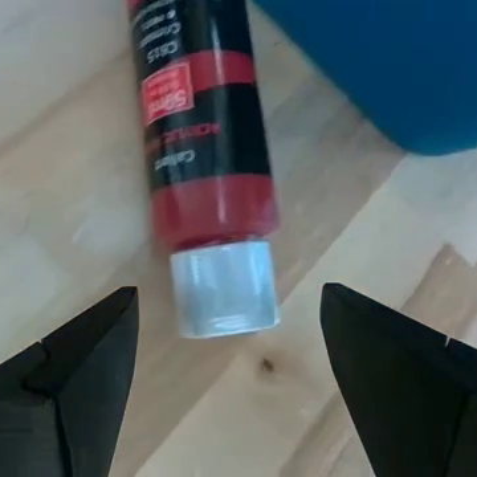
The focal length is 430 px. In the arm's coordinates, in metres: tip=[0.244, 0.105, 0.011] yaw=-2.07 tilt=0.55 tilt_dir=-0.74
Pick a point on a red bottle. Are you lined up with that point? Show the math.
Red bottle: pixel (210, 159)
Going straight down, the gripper lands at: (239, 309)
Offset right in the picture ≈ -0.010 m
Offset up in the picture ≈ 0.035 m
Picture right, in the arm's axes = (cos(yaw), sin(yaw)) = (cos(-2.07), sin(-2.07)) = (-0.479, -0.878)
Picture up, in the arm's axes = (-sin(yaw), cos(yaw)) = (0.878, -0.479)
Move = offset right × picture right + offset up × picture up = -0.010 × (-0.479, -0.878) + 0.035 × (0.878, -0.479) = (0.036, -0.008) m
Target = tip + move = (0.244, 0.105) + (0.036, -0.008) = (0.280, 0.097) m
Length of the move = √(0.036² + (-0.008)²) = 0.037 m
Lined up (within 0.02 m)? 0.037 ≥ 0.02, so no
